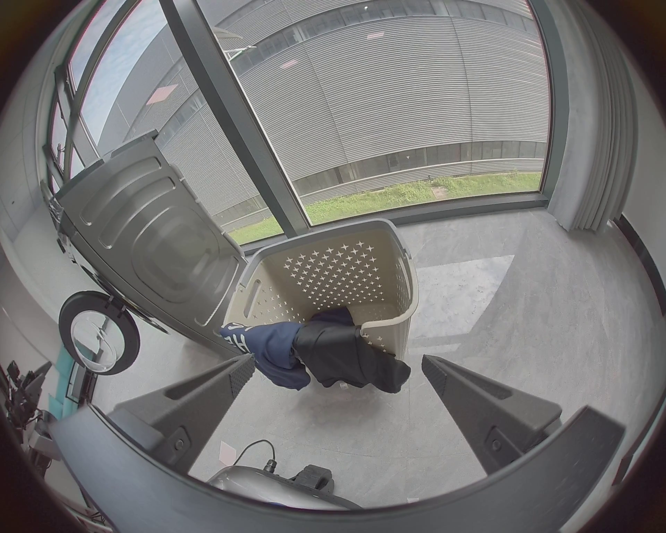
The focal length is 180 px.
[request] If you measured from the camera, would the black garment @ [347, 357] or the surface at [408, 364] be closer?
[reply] the black garment @ [347, 357]
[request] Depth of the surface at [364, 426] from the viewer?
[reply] 38.4 centimetres
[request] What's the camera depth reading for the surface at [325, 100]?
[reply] 56.2 centimetres
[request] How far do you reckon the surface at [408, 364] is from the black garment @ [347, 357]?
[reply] 29.7 centimetres
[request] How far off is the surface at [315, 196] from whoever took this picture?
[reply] 91.5 centimetres
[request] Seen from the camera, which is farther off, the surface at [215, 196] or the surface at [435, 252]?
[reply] the surface at [215, 196]
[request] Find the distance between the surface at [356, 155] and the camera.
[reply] 73.1 centimetres
